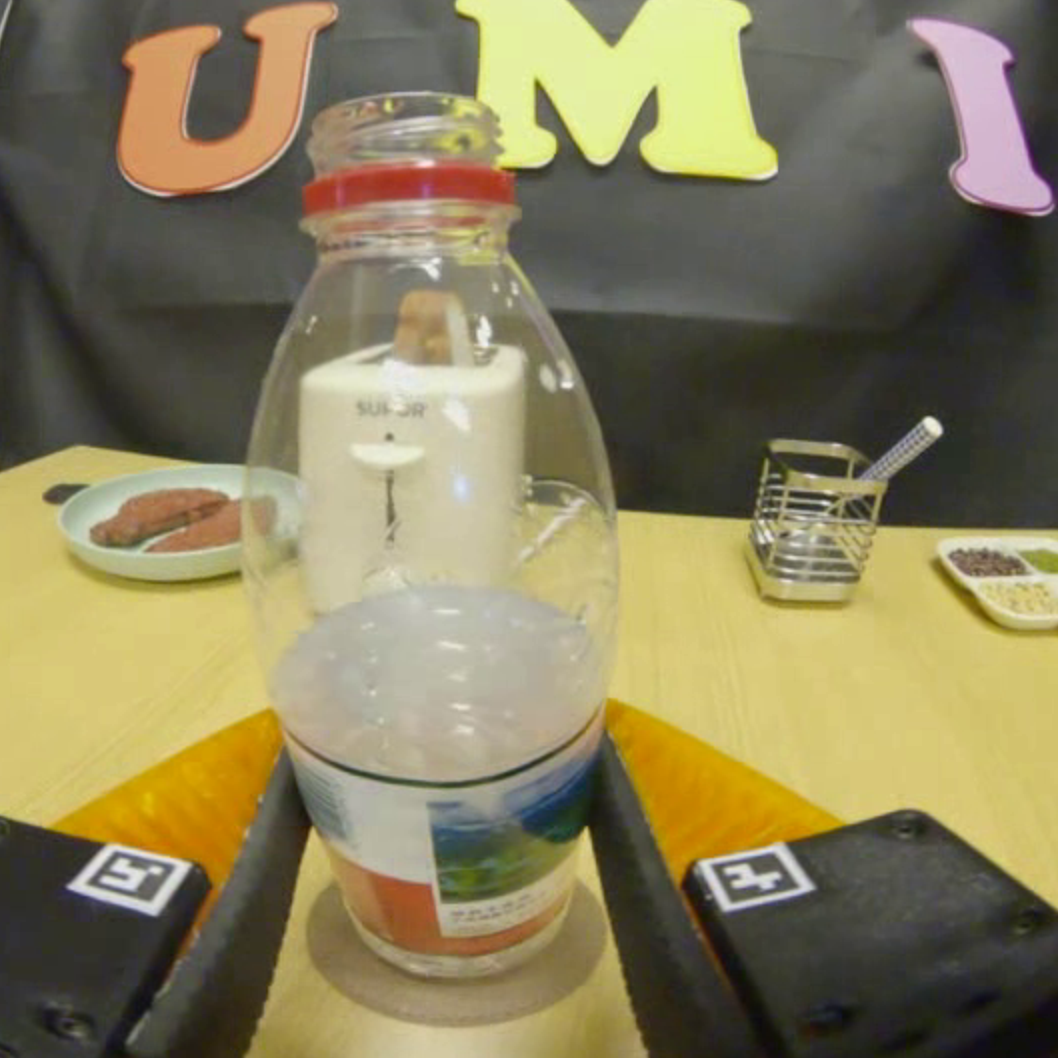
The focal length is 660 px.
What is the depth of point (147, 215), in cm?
72.3
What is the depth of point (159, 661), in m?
0.298
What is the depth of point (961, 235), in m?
0.480
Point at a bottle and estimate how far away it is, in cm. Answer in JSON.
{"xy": [431, 569], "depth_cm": 9.0}
